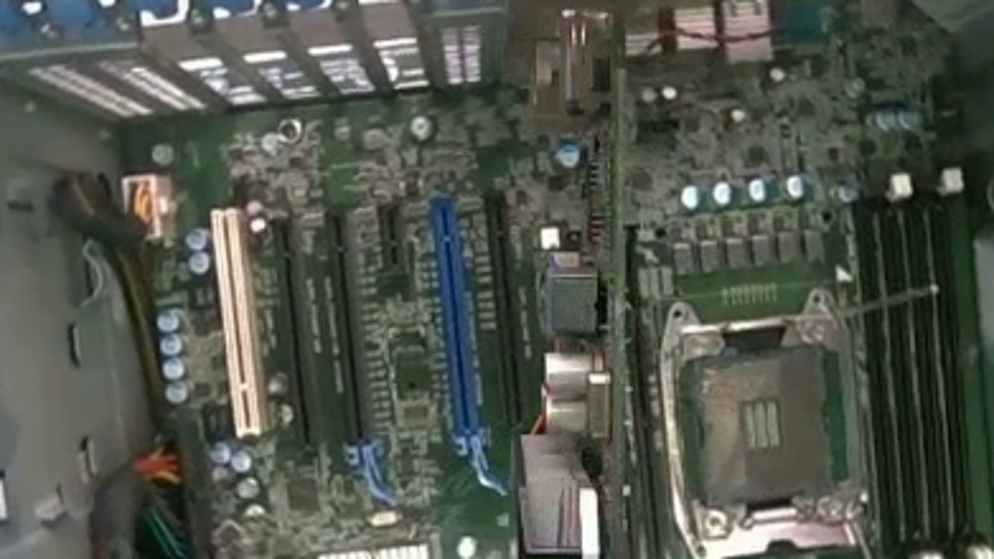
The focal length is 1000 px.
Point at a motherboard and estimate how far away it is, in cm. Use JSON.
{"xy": [395, 280], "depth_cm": 38.9}
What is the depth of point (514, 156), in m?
0.390
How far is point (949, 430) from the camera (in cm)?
39.7
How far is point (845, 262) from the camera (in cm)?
39.5
